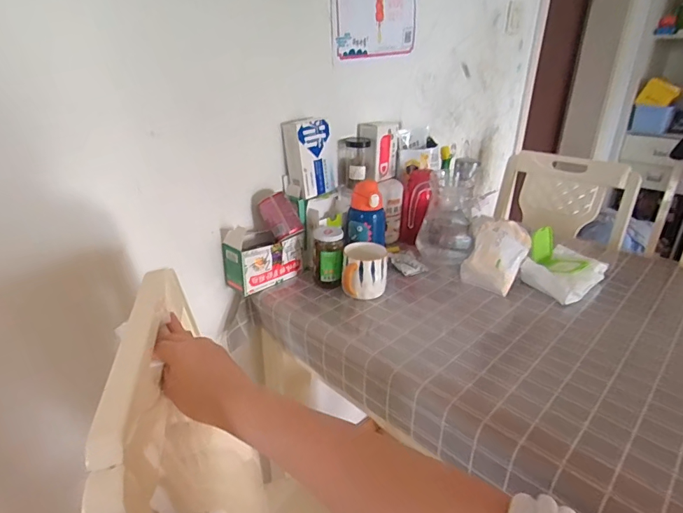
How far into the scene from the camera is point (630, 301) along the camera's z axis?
0.91m

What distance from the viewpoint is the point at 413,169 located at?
1120 millimetres

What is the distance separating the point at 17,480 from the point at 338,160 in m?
0.87

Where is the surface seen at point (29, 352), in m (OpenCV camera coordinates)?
(-0.506, 0.156, 0.672)

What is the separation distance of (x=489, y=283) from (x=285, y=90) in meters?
0.57

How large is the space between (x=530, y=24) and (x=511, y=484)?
1.61 meters

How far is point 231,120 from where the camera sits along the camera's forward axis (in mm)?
806

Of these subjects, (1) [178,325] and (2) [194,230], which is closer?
(1) [178,325]

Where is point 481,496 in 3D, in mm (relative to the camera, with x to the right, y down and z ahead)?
(94, 162, 291)

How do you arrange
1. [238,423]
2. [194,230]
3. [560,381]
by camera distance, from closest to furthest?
[238,423], [560,381], [194,230]

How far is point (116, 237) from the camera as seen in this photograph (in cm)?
70.0

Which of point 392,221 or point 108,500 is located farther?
point 392,221

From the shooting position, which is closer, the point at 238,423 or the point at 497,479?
the point at 238,423

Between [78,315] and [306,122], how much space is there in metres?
0.55

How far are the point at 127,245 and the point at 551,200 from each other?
126.1cm

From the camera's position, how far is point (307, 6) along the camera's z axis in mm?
829

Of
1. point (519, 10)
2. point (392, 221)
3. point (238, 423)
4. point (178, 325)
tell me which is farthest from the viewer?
point (519, 10)

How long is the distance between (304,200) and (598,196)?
0.99 metres

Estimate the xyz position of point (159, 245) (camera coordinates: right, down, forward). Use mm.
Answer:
(-330, -20, 758)

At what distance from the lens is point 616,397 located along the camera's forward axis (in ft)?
2.01

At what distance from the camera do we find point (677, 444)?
541 millimetres

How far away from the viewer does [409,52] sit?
1114mm

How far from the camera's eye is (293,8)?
805mm
